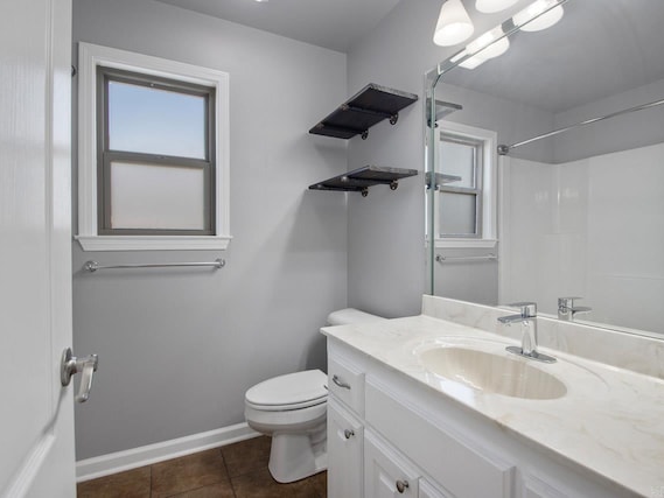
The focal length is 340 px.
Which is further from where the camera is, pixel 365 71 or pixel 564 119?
pixel 365 71

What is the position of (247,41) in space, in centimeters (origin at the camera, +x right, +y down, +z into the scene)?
(-51, -127, 207)

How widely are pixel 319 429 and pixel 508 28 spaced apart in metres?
1.97

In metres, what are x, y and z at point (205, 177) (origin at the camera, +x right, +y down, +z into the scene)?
(-0.77, -0.43, 2.06)

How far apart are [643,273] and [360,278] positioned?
4.82 feet

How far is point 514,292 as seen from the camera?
4.35 feet

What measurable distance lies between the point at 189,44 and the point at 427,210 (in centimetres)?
163

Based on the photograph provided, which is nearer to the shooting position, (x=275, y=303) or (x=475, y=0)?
(x=475, y=0)

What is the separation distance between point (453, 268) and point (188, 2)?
2.00 m

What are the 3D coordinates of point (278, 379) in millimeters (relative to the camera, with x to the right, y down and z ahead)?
(-296, 721, 1867)

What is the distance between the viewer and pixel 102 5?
1736 millimetres

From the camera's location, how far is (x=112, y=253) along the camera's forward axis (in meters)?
1.78

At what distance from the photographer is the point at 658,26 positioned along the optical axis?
0.92m

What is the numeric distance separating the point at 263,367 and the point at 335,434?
3.09 feet

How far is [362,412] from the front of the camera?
3.75 ft

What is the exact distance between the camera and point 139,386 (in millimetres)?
1851

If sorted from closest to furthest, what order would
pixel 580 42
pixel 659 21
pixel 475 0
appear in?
pixel 659 21 < pixel 580 42 < pixel 475 0

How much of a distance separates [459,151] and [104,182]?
5.99 feet

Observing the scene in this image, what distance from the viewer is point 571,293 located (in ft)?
3.65

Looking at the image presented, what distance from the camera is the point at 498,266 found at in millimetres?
1398

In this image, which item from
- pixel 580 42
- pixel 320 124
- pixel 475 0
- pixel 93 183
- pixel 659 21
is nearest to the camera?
pixel 659 21

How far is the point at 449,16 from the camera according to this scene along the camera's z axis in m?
1.39
